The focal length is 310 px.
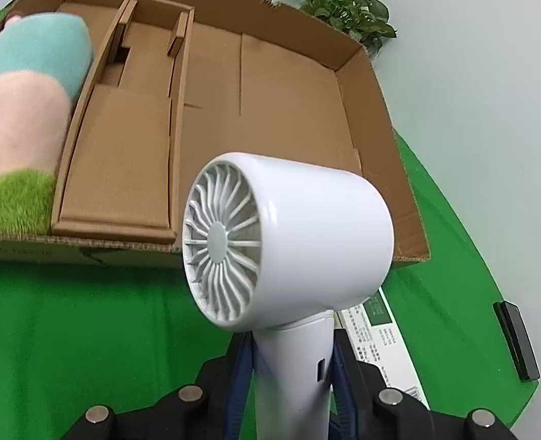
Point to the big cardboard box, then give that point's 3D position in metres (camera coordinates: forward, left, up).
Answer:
[355,69], at (0.446, -0.130, 0.244)

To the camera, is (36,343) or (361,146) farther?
(361,146)

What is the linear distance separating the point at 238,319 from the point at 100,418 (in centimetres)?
5.1

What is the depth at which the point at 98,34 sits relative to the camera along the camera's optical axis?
282 millimetres

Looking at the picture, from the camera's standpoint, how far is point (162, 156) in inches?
8.39

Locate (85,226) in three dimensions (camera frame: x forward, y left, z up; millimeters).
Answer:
(158, 107, -1)

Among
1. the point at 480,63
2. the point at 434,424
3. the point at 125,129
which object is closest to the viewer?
the point at 434,424

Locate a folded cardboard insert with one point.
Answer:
[126,145]

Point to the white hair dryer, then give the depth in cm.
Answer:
(294, 227), 8.6 cm

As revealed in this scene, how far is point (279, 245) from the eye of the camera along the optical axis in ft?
0.275

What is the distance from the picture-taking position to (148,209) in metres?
0.189

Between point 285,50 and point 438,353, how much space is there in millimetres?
480

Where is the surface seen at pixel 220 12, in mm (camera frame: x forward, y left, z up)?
(365, 74, 292)

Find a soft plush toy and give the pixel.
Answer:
(19,115)

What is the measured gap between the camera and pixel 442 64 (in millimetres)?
742

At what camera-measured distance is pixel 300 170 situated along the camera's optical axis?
99 mm

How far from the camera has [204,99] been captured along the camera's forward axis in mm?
323

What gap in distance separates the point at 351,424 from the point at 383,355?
0.182m

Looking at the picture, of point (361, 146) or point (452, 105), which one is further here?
point (452, 105)

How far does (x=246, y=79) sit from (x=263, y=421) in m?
0.371

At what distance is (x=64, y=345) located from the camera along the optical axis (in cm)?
16.4
